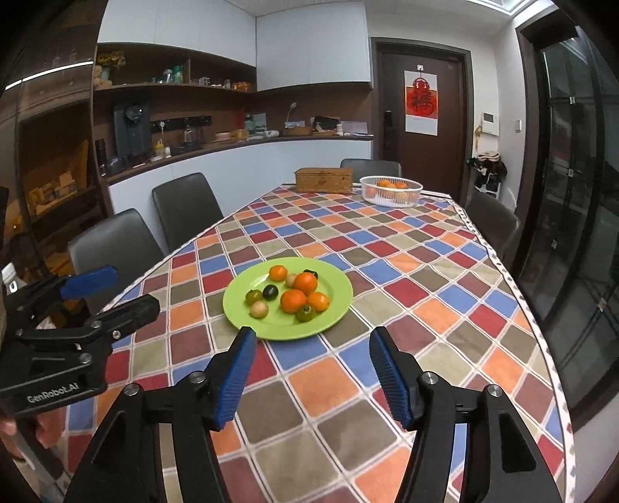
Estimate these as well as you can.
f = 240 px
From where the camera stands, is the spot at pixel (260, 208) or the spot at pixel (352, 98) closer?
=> spot at pixel (260, 208)
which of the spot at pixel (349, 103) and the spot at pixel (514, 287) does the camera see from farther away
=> spot at pixel (349, 103)
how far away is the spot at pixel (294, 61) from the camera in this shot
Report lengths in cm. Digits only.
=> 147.9
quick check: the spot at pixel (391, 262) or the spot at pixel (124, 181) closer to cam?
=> spot at pixel (391, 262)
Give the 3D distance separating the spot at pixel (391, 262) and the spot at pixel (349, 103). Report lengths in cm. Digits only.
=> 199.1
